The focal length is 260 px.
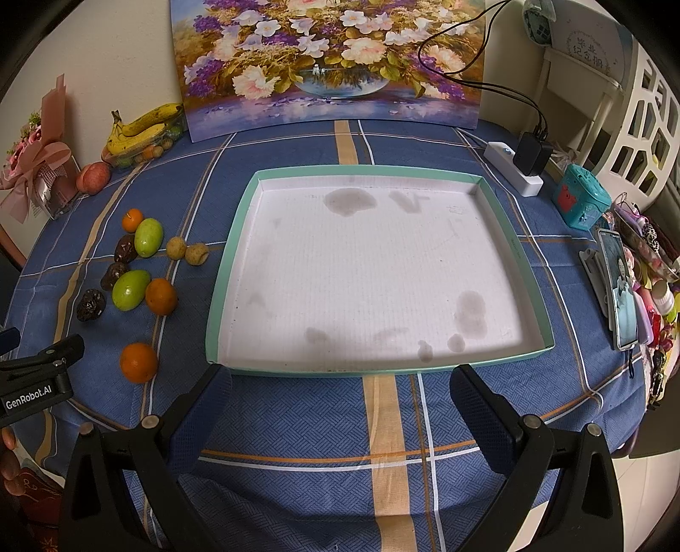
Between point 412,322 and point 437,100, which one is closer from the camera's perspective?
point 412,322

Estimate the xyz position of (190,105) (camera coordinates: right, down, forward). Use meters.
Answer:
(-0.287, -0.359, 0.348)

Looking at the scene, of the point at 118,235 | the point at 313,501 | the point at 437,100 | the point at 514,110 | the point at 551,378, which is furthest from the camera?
the point at 514,110

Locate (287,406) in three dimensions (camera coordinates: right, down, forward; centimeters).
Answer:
(-3.9, 8.8, 18.2)

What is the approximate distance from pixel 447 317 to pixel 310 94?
1.423 feet

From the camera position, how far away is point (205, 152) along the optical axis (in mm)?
372

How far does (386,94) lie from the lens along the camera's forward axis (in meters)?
0.373

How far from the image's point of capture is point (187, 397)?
0.243 feet

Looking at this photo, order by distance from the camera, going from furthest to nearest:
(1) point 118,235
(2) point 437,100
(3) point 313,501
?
(2) point 437,100 > (1) point 118,235 > (3) point 313,501

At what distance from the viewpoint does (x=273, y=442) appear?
167mm

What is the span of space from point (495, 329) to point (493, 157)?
1.049 feet

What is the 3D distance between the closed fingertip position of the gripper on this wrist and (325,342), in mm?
80

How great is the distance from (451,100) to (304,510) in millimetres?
629

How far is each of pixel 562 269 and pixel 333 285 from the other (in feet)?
0.968

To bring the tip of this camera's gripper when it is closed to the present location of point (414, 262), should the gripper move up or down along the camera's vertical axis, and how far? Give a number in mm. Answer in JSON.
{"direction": "up", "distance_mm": 64}

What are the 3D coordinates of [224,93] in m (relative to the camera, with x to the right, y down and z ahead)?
(-0.213, -0.366, 0.345)

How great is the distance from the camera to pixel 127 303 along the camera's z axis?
0.207 m

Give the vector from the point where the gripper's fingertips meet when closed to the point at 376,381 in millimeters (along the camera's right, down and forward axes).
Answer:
(28, 34, 63)

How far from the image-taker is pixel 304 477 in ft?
0.500

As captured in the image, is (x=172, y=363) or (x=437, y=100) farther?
(x=437, y=100)

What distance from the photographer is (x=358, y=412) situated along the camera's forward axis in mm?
180

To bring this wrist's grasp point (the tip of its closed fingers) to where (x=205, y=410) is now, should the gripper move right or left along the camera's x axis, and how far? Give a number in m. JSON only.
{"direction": "left", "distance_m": 0.049}

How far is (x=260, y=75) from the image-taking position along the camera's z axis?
331 mm

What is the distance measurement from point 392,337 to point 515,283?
15.0 cm

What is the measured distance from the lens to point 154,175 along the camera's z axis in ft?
1.163

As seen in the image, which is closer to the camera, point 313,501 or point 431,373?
point 313,501

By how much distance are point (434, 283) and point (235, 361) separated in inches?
7.51
